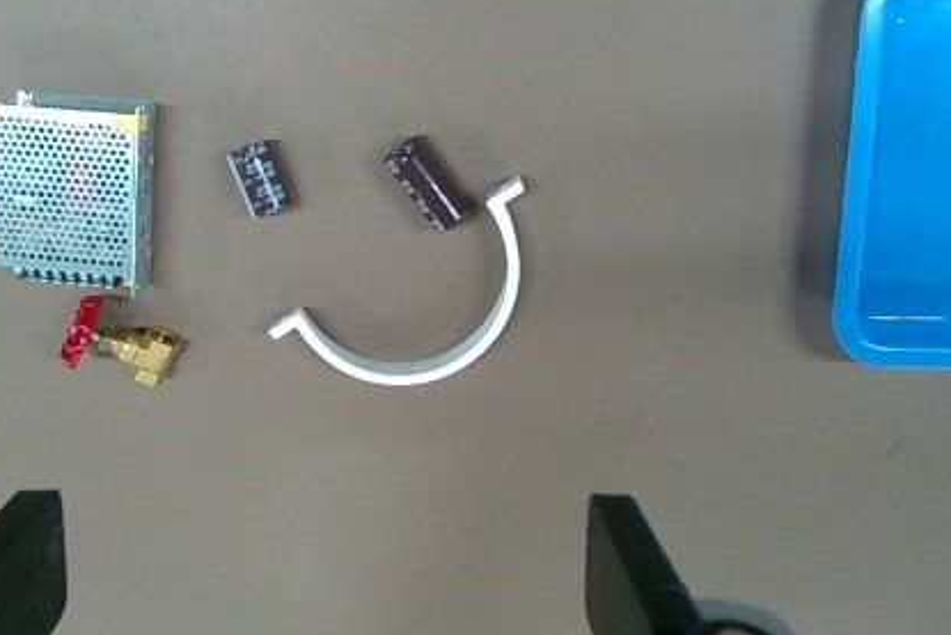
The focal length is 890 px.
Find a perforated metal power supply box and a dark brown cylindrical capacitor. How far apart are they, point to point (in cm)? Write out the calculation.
Perforated metal power supply box: pixel (69, 157), depth: about 58.0 cm
Dark brown cylindrical capacitor: pixel (415, 168), depth: about 58.2 cm
Offset across the image: about 22.6 cm
Depth offset = 58.2 - 58.0 = 0.2 cm
Straight-line distance = sqrt(offset across the image^2 + depth offset^2) = sqrt(22.6^2 + 0.2^2) = 22.6 cm
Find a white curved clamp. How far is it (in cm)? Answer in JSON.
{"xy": [427, 370], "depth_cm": 61.0}
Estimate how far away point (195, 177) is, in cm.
61.4
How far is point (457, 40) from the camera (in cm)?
58.5
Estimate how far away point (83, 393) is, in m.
0.648
